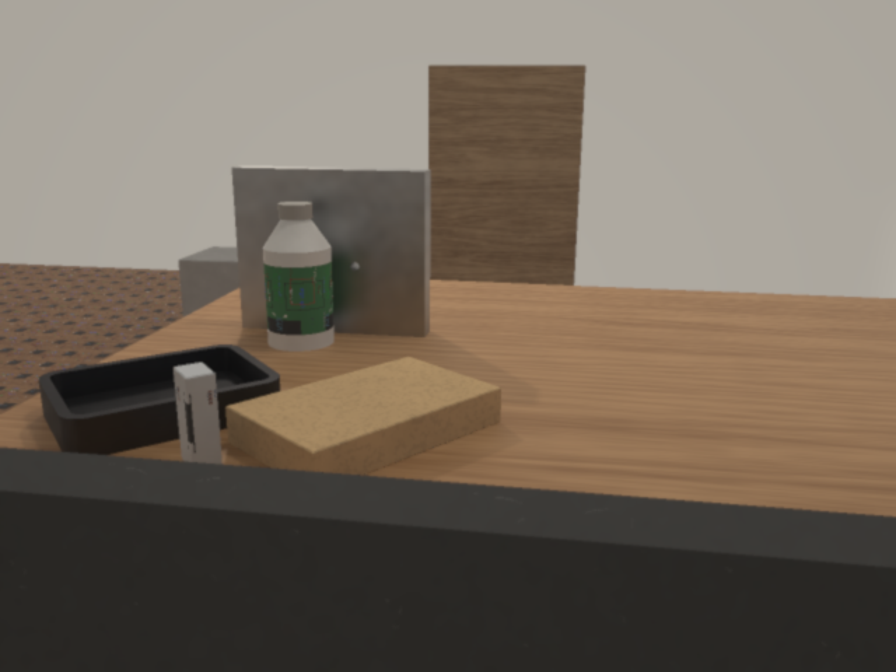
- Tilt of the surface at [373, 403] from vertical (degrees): 90
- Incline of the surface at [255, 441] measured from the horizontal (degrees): 90
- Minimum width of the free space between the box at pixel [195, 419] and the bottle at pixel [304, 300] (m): 0.22
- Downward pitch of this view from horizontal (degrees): 16
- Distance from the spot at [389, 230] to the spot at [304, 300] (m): 0.10
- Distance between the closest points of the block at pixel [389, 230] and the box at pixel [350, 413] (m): 0.14
